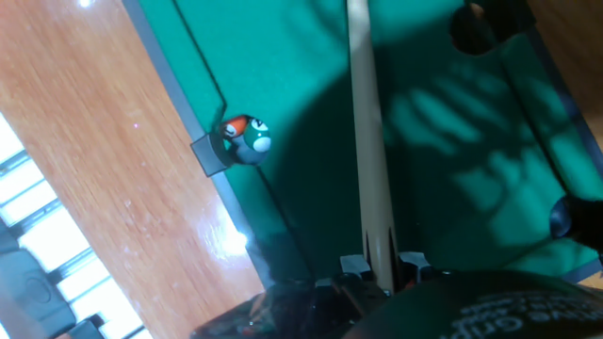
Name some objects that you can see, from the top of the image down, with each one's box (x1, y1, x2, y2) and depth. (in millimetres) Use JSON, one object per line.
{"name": "orange billiard ball", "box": [221, 115, 249, 138], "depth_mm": 304}
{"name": "green billiard ball", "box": [243, 118, 271, 153], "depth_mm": 303}
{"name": "dark gray chair", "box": [0, 220, 19, 254], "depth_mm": 316}
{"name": "dark gray chair", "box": [0, 250, 76, 339], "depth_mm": 298}

